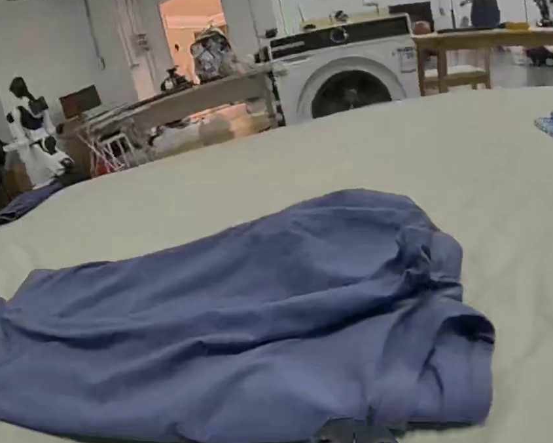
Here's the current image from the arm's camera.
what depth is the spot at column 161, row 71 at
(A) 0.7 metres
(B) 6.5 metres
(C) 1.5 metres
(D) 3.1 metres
(B)
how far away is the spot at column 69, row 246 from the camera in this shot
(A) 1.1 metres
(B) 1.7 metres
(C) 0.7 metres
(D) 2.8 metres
(C)
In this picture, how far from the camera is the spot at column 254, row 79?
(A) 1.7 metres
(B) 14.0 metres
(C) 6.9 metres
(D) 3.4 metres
(A)
